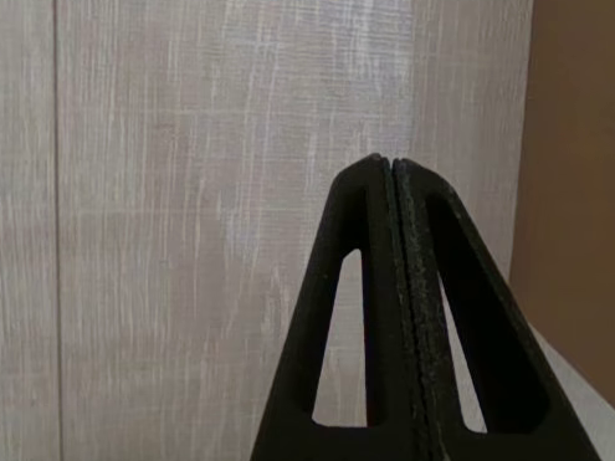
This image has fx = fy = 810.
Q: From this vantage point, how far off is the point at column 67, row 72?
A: 28.1 cm
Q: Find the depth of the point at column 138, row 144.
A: 29.8 cm
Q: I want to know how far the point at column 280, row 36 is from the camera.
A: 29.7 cm
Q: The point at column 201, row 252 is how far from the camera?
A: 32.2 cm
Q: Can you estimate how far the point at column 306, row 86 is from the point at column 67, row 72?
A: 8.7 cm
